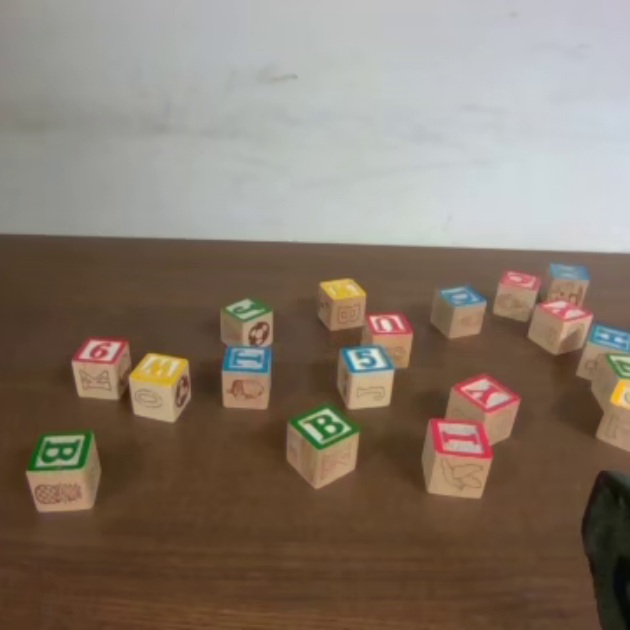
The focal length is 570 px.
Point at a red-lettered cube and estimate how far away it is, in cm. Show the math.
Location: (100, 361)
Endpoints: (101, 338), (101, 398)
Apparent size = 398 - 338 = 60 px
Real size ≈ 4.1 cm
Distance = focal length · real size / apparent size = 570 · 4.1 / 60 = 39.0 cm
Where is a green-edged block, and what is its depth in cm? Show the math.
Location: (62, 452)
Endpoints: (34, 450), (88, 450)
Apparent size = 88 - 34 = 54 px
Real size ≈ 2.9 cm
Distance = focal length · real size / apparent size = 570 · 2.9 / 54 = 30.6 cm
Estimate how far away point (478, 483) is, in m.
0.31
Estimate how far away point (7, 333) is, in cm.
46.4
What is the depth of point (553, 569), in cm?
27.9
